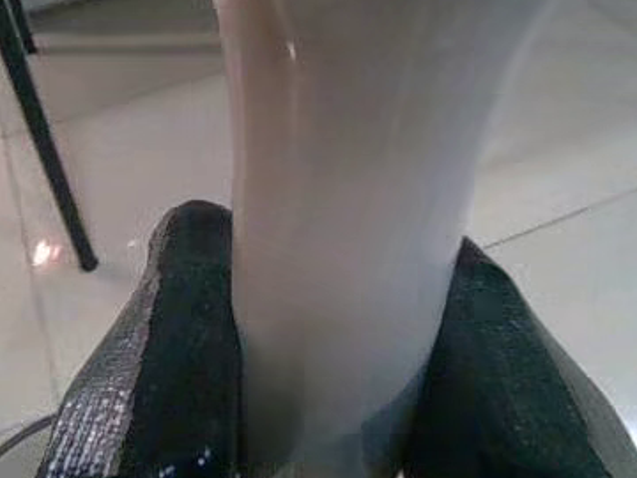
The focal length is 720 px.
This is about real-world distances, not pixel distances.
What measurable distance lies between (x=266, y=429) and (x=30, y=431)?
0.52 m

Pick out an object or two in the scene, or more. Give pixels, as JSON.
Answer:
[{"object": "broom handle", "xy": [390, 71]}]

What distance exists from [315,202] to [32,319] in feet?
2.96

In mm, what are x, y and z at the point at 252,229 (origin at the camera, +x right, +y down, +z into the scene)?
(-6, -1, 61)

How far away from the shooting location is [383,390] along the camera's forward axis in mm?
67

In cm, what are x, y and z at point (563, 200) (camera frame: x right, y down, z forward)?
(31.2, -5.0, 96.0)

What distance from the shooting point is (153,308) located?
6.5 centimetres

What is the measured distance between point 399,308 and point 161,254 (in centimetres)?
2.5

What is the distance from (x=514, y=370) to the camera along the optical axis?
6.4 centimetres

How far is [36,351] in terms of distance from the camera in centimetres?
85.6

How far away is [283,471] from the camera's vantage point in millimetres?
74

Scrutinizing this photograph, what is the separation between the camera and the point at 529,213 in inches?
37.38

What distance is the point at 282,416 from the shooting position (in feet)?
0.23

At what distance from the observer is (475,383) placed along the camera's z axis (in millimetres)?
64

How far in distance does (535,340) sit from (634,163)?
3.337 ft
